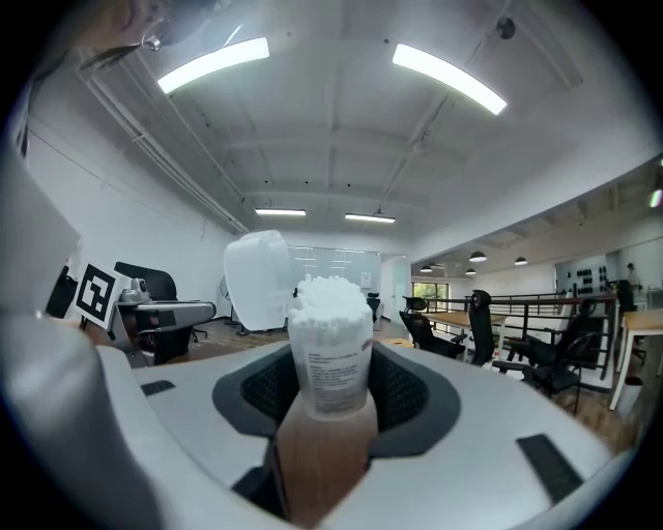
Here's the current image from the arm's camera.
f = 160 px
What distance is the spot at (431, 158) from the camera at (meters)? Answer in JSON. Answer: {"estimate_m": 2.43}
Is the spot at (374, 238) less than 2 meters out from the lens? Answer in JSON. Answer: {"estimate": false}
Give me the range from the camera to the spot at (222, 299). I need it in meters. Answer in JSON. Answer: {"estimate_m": 3.72}
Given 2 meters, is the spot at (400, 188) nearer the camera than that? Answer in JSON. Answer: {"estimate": false}
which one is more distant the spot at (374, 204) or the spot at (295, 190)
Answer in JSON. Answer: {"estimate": "spot at (374, 204)"}
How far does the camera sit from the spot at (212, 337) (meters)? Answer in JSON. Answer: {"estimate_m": 2.38}
